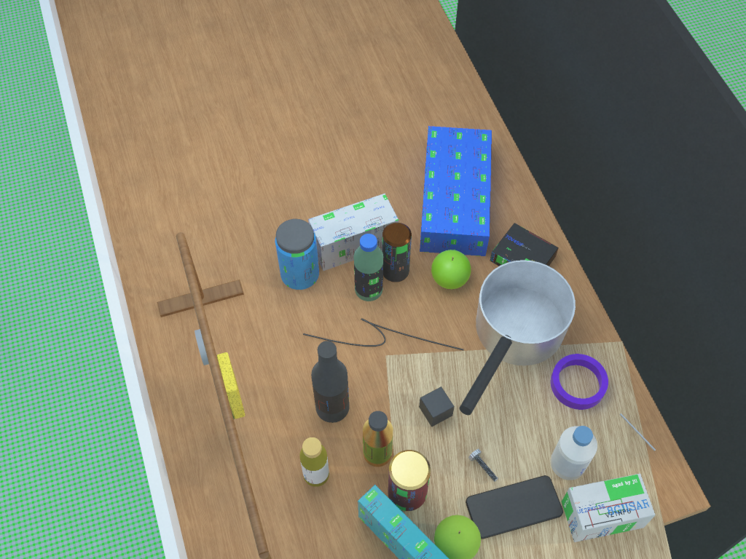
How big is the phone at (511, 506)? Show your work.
Actual size ≈ 15.2 cm
Endpoints: (470, 519), (557, 494)
Size in the image = √((557 − 470)² + (519 − 494)²) = 91 px
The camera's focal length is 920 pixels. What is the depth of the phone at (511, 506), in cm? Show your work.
Distance = focal length × actual size ÷ size in the image = 920 × 15.2 ÷ 91 = 153.7 cm
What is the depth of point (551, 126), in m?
2.301
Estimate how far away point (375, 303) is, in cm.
175.0
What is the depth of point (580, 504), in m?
1.476
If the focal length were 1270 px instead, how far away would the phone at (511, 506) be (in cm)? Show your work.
Distance = focal length × actual size ÷ size in the image = 1270 × 15.2 ÷ 91 = 212.1 cm
